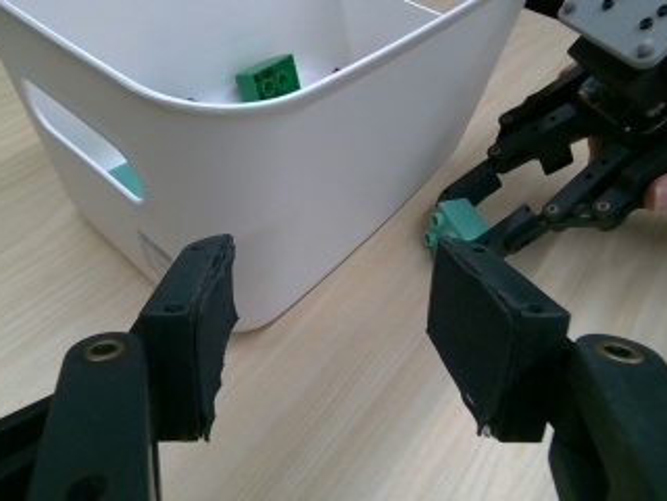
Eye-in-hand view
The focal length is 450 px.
* **the bin @ (272, 188) range from camera:** 158 mm
* **the surface at (342, 364) camera depth:** 239 mm
* **the surface at (526, 456) depth value:** 222 mm
* **the surface at (153, 120) depth estimate:** 129 mm
* **the surface at (634, 224) distance to camera:** 336 mm
* **viewer distance to the surface at (601, 247):** 318 mm
* **the surface at (407, 355) camera depth:** 247 mm
* **the surface at (334, 439) depth estimate:** 214 mm
